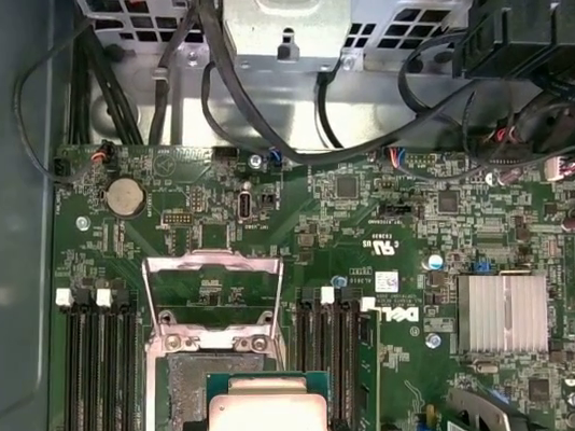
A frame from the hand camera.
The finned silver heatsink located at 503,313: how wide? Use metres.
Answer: 0.046 metres.
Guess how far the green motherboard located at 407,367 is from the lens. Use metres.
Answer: 0.237 metres.
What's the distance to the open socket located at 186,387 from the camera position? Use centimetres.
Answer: 22.8 centimetres.
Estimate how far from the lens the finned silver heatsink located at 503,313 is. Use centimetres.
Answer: 22.7 centimetres.
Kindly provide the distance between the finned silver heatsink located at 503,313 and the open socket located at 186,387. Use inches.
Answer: 6.9 inches.
